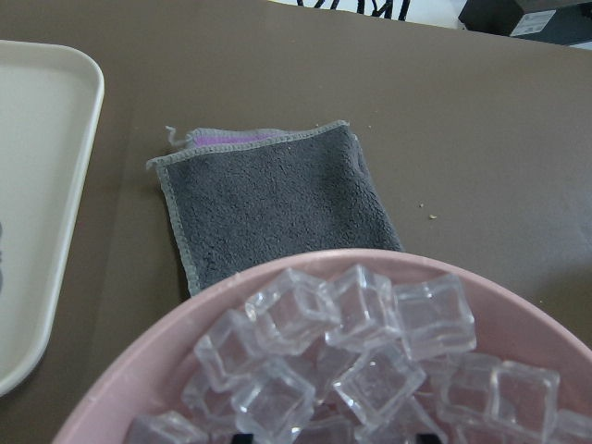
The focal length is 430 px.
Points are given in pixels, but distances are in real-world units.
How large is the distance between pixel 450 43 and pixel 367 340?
30.7 cm

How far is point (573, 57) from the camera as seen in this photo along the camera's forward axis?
1.251ft

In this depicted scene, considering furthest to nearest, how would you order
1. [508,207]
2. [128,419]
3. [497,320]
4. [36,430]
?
[508,207], [36,430], [497,320], [128,419]

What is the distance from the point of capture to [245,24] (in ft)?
1.102

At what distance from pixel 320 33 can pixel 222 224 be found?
19.3 cm

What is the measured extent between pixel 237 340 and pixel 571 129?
327mm

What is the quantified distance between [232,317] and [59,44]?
0.861ft

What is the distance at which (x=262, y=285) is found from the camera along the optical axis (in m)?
0.146

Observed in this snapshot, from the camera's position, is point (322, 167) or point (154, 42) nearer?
point (322, 167)

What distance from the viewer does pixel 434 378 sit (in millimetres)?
164

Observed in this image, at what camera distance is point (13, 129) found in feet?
0.856

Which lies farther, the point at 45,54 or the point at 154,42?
the point at 154,42

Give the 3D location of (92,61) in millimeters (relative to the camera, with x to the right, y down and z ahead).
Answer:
(-134, -104, 280)

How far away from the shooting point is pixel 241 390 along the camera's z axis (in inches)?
5.72

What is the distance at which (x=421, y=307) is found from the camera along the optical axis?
0.507 ft

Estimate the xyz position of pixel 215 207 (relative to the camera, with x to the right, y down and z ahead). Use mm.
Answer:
(-48, -8, 248)

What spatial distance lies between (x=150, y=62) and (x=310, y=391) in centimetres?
25.5

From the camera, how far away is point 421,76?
0.339 m

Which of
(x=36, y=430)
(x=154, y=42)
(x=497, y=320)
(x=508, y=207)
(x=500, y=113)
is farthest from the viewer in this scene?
(x=500, y=113)

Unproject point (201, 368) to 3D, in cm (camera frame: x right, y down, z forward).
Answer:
(-3.3, 5.1, 14.8)

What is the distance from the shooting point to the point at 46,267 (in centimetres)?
22.5

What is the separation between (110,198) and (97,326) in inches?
2.98
